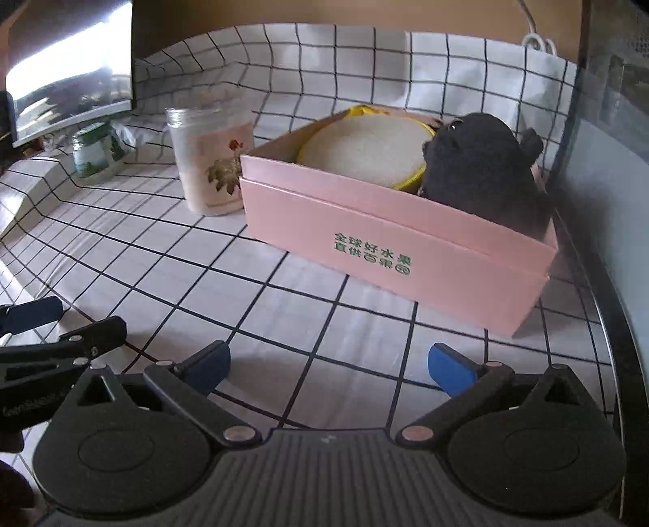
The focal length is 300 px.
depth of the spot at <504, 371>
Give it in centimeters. 7.9 cm
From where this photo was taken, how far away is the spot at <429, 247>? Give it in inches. 6.0 in
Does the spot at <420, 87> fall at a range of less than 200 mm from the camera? No
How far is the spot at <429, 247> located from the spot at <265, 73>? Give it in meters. 0.356 m
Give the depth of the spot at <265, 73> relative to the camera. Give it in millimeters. 343 mm
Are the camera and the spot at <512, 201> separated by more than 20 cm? No
